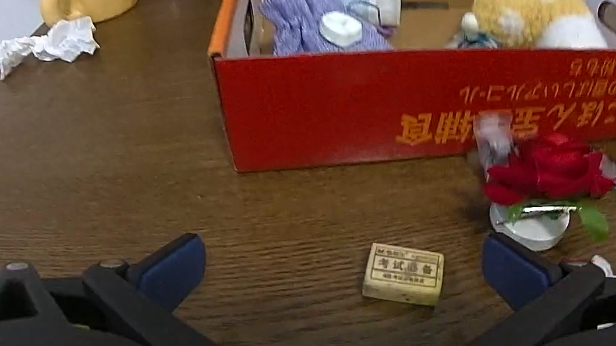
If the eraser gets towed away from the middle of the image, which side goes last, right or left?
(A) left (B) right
(A)
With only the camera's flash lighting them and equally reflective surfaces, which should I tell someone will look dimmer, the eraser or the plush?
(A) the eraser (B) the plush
(B)
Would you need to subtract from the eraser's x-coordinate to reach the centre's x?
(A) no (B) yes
(B)
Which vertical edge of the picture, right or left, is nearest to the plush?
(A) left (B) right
(B)
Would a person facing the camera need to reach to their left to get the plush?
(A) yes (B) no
(A)
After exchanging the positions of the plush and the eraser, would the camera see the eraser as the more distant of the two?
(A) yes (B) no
(A)
